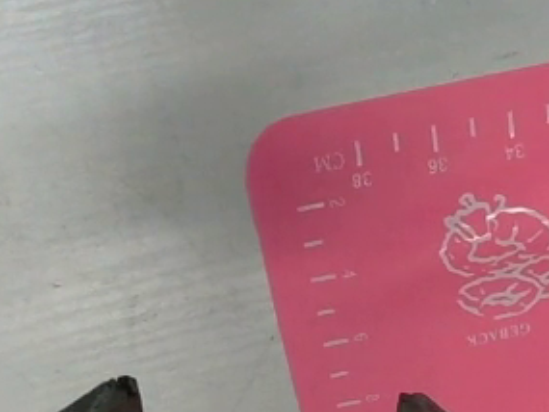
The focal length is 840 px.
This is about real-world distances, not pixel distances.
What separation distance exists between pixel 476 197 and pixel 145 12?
0.091 meters

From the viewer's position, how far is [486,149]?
20.7 centimetres

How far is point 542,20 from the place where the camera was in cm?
20.0

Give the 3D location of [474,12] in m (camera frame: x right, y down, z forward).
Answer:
(0.047, -0.044, 0.199)

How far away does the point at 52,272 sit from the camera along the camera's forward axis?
0.687 feet

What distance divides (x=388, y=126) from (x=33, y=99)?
8.3 centimetres

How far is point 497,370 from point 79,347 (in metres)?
0.113

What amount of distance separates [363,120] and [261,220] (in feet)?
0.114

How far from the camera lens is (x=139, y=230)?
20.8cm

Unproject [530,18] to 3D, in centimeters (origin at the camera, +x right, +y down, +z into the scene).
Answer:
(6.0, -4.3, 20.0)

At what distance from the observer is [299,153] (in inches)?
8.07

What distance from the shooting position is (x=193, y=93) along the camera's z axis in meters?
0.200

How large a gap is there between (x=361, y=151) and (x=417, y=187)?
0.67 inches

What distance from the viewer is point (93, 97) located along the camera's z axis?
7.82 inches

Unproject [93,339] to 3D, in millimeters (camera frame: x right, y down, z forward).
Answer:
(-47, 35, 215)

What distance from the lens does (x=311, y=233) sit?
21.1cm

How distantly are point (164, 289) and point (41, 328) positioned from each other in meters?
0.033

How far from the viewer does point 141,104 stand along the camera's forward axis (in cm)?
20.0
